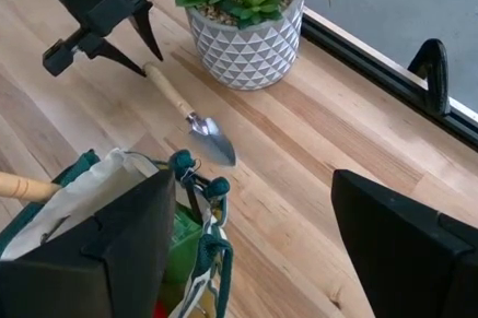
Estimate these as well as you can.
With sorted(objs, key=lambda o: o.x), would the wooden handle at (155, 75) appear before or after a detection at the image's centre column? Before
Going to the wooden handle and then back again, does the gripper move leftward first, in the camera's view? Yes
